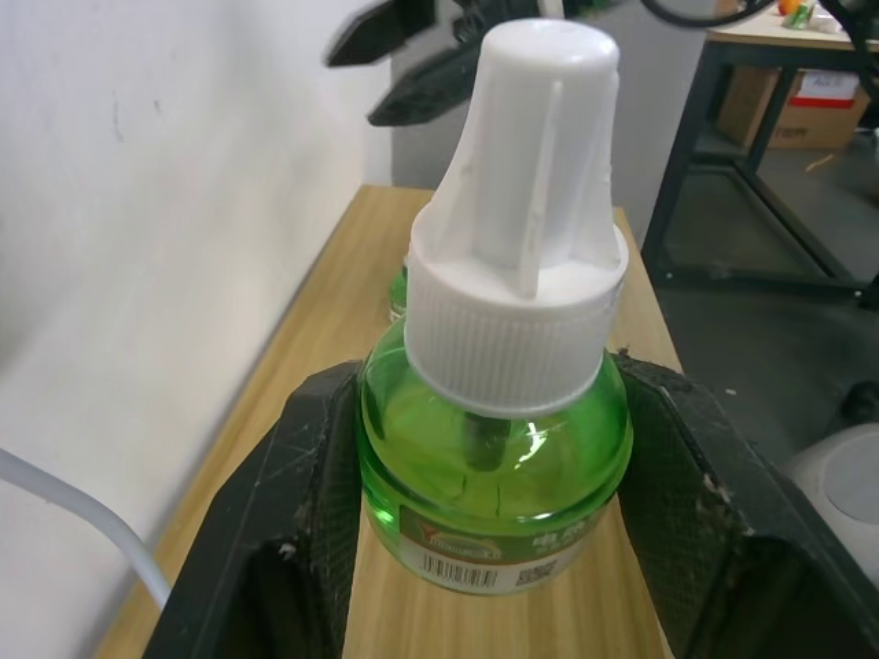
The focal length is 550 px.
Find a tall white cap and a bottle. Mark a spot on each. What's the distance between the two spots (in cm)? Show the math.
Tall white cap: at (519, 254), depth ≈ 6.0 cm
Bottle: at (496, 426), depth ≈ 6.8 cm
Gap across the image ≈ 2.0 cm
Depth gap = 6.8 - 6.0 = 0.8 cm
Straight-line distance = √(gap across the image² + depth gap²) = √(2.0² + 0.8²) = 2.2 cm
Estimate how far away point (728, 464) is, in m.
0.063
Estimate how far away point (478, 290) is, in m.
0.060
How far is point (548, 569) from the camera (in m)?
0.080
